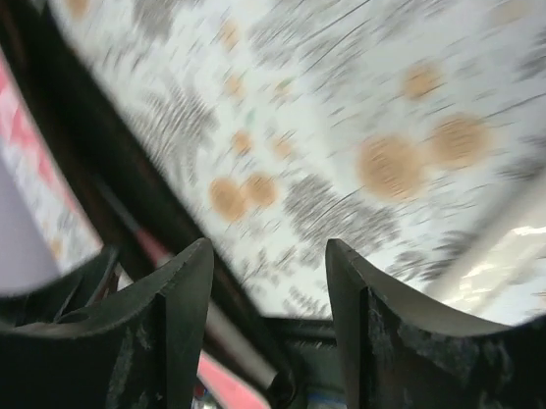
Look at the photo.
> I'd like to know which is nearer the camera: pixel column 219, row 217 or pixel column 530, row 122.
pixel column 530, row 122
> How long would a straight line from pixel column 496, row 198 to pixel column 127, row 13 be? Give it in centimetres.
30.9cm
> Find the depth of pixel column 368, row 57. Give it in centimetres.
21.5cm
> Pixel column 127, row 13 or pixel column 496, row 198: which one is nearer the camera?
pixel column 496, row 198
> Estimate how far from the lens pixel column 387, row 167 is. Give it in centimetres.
23.3cm
